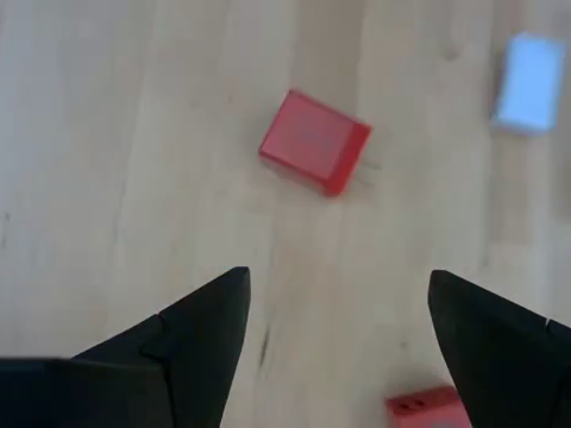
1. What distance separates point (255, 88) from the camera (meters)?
0.257 meters.
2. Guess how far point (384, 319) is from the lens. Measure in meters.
0.244 meters.
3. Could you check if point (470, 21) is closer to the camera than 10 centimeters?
No.
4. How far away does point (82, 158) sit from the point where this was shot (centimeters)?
24.5 centimeters.
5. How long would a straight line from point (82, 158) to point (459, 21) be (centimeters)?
27.5 centimeters.
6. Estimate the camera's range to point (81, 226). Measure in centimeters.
24.0 centimeters.
